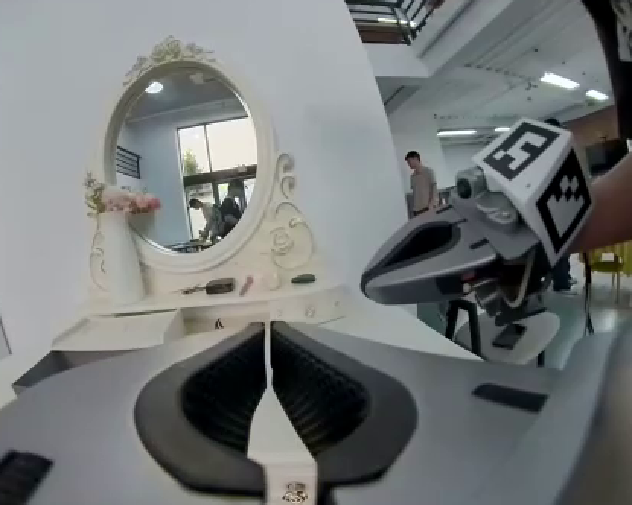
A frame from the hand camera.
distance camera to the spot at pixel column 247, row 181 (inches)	23
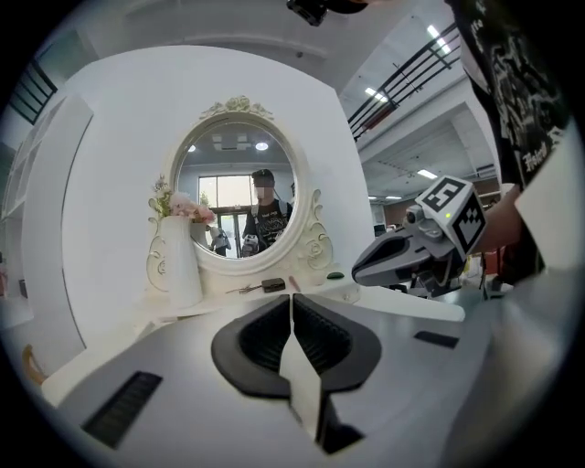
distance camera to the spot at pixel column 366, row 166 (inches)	114
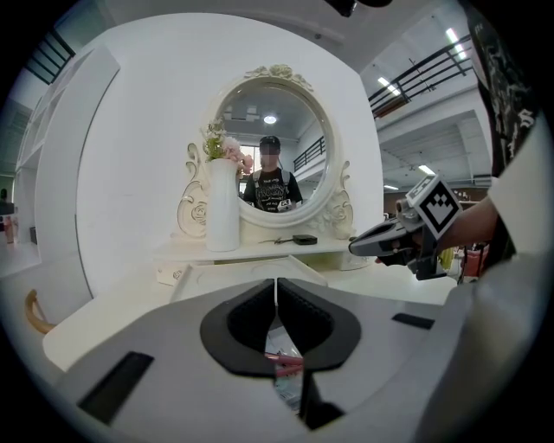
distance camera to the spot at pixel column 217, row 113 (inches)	14
